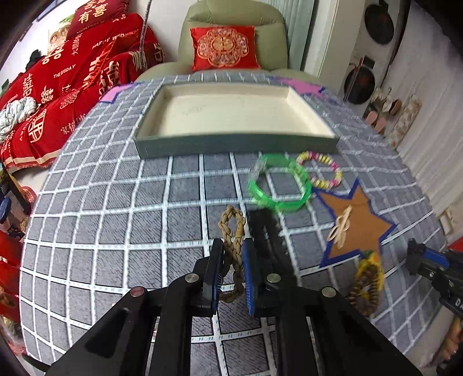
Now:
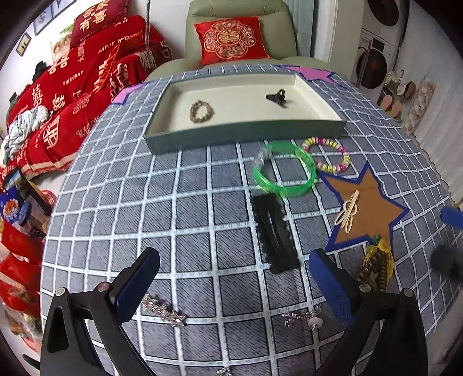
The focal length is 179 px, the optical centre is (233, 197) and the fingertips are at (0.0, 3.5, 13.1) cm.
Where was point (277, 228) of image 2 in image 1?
[273, 244]
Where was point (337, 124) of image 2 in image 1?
[329, 140]
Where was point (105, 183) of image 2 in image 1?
[89, 186]
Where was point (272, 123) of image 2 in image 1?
[266, 135]
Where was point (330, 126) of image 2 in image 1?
[322, 141]
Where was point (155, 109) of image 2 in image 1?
[146, 111]
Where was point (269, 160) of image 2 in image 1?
[263, 174]
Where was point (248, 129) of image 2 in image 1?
[241, 140]
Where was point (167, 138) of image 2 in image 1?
[158, 142]
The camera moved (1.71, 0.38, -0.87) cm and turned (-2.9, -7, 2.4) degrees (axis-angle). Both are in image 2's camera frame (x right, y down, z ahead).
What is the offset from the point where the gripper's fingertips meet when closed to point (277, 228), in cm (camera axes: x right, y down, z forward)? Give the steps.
In image 1: (273, 244)
Lens distortion: small
With the camera's turn undone = (273, 244) rotated by (2.9, 7, -2.4) degrees = (298, 234)
Shift in x = 298 − 277 = 21 px
Pixels from centre = 298 − 233 = 65 px
Depth = (focal length × move right − pixels from centre × move ahead) / shift = (179 × 1.71 − 65 × (-0.87)) / 21 = (306.09 − (-56.55)) / 21 = 362.64 / 21 = 17.3 cm
Right of the camera ≈ 4.4 cm
Down from the camera ≈ 3.0 cm
From the fingertips = (right, down, depth) − fingertips = (4.4, 3.0, 17.3) − (0.0, 3.5, 13.1) = (4.4, -0.5, 4.2) cm
Would closing now pinch that exact spot? no
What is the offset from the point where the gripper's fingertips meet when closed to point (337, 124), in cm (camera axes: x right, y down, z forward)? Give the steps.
In image 1: (329, 140)
Lens distortion: too large to triangulate
Depth ≈ 21.6 cm
Right of the camera ≈ 15.4 cm
Down from the camera ≈ -10.8 cm
From the fingertips = (right, down, depth) − fingertips = (15.4, -10.8, 21.6) − (0.0, 3.5, 13.1) = (15.4, -14.3, 8.5) cm
Would closing now pinch that exact spot? no
